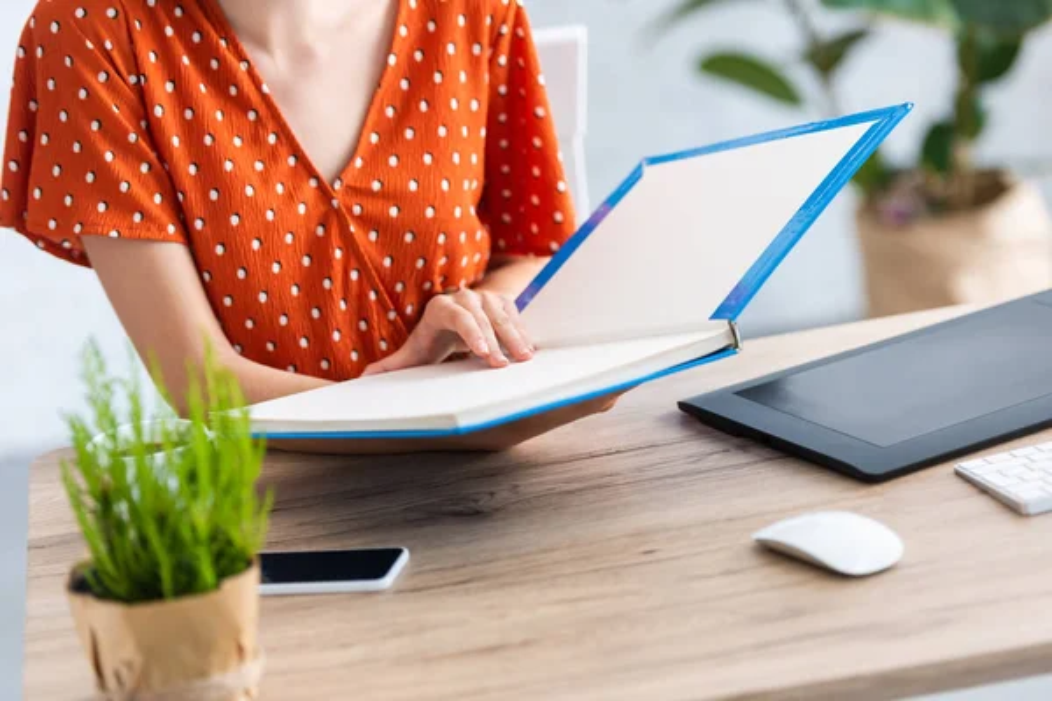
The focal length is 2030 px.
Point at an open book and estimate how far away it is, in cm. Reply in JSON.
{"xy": [619, 290], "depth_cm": 159.0}
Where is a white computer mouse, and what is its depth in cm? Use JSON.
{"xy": [835, 542], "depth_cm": 133.7}
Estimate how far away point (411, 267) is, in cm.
190.7
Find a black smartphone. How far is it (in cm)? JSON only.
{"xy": [330, 570], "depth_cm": 139.8}
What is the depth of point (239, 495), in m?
1.140
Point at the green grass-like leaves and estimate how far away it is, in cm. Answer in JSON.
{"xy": [167, 489], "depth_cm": 113.1}
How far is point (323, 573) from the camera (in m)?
1.394
